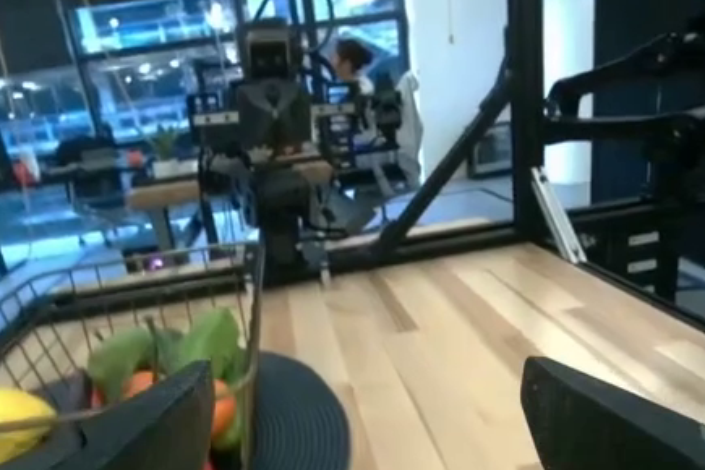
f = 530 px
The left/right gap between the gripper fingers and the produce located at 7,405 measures 215 millimeters to the left.
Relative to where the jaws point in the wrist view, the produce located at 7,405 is 131 millimeters down.
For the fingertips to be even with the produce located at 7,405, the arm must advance 198 millimeters.
